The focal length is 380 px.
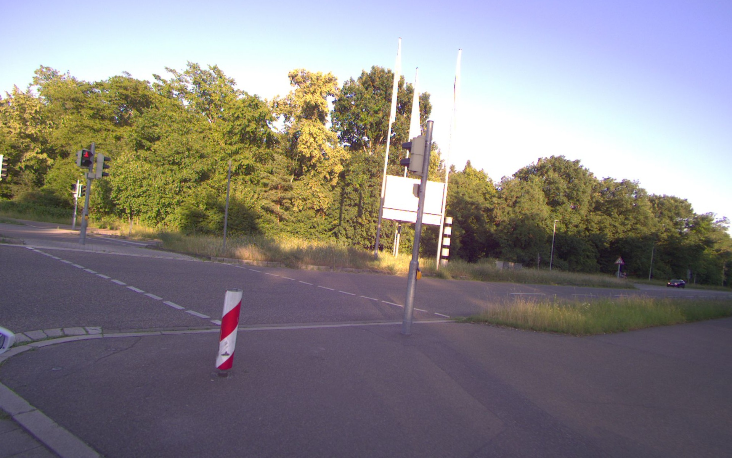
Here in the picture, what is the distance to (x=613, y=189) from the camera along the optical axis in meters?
76.6

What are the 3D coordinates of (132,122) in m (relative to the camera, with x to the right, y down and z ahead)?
(-25.03, -11.93, 40.02)

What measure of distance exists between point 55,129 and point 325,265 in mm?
50511

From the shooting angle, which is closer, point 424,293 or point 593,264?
point 424,293

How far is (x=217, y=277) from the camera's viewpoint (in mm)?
9795

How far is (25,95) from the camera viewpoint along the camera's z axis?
43916 mm

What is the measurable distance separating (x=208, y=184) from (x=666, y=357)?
39082mm

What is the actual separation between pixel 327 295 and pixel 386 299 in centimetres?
163

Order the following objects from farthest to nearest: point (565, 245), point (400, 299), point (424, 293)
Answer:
point (565, 245), point (424, 293), point (400, 299)

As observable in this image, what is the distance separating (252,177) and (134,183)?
12569 millimetres

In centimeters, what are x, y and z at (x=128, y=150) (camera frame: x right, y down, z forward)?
(-2234, -797, 3515)

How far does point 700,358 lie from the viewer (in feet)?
22.9

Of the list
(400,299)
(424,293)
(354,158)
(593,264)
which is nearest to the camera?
(400,299)

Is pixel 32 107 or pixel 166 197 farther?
pixel 32 107

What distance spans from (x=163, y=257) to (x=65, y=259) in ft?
9.94

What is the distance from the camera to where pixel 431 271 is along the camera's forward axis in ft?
60.6

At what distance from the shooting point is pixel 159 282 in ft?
26.7

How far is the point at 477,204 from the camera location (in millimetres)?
62278

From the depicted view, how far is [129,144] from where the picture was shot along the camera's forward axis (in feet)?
114

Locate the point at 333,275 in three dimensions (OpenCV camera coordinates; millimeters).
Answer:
(-1252, 1258, 13671)

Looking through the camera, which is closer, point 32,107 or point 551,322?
point 551,322

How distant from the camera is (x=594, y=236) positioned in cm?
7049

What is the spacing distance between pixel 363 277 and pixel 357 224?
25.7 meters
